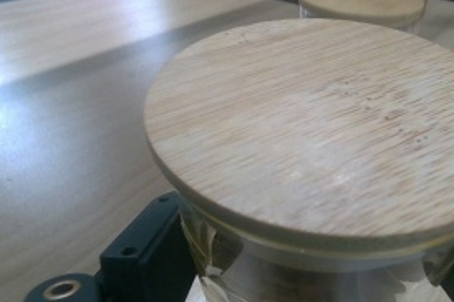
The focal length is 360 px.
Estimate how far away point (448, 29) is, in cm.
40.8
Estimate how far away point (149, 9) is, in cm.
41.9
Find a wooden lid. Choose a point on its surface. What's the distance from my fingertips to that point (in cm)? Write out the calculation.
Where the fingertips would meet: pixel (315, 210), depth ≈ 11.2 cm
Wooden lid: pixel (391, 9), depth ≈ 18.1 cm
Ahead = object depth − fingertip depth = 18.1 − 11.2 = 6.9 cm
Right of the fingertips ≈ 4.5 cm
Down from the fingertips ≈ -9.7 cm
Straight-line distance = √(ahead² + right² + down²) = √(6.9² + 4.5² + (-9.7)²) = 12.7 cm
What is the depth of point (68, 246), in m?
0.17
